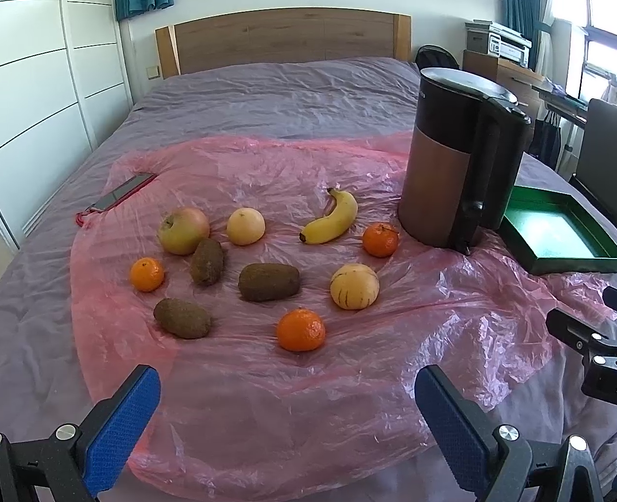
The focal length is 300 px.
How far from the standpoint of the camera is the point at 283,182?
1.611 ft

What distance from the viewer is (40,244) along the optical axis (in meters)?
0.411

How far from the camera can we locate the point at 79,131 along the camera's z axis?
999 millimetres

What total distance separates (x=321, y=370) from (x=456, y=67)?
2116 millimetres

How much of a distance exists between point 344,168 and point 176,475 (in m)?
0.509

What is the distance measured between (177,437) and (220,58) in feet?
6.193

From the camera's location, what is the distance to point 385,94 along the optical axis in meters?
1.154

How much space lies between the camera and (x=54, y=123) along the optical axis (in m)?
0.805

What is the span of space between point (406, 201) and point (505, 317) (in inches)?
8.82

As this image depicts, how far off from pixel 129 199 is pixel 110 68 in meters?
1.444

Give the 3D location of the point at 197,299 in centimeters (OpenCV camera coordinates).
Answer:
(-12.6, 5.5, 32.4)

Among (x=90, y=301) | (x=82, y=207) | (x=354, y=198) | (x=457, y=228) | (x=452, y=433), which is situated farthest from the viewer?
(x=82, y=207)

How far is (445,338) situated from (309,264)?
7.13 inches

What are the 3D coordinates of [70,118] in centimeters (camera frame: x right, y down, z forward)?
(-101.9, -62.5, 91.1)

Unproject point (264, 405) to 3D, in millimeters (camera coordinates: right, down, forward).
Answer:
(-34, 124, 216)

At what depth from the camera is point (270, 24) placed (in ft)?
4.566

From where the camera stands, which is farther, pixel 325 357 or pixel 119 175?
pixel 119 175

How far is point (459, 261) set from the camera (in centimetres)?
35.0

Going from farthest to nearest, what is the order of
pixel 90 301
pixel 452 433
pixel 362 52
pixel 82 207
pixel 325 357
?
1. pixel 362 52
2. pixel 82 207
3. pixel 90 301
4. pixel 325 357
5. pixel 452 433

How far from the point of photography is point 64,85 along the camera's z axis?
82.2 cm

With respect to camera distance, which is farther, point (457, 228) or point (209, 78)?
point (209, 78)

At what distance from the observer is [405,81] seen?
4.331 feet

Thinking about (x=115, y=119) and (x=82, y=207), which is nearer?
(x=82, y=207)
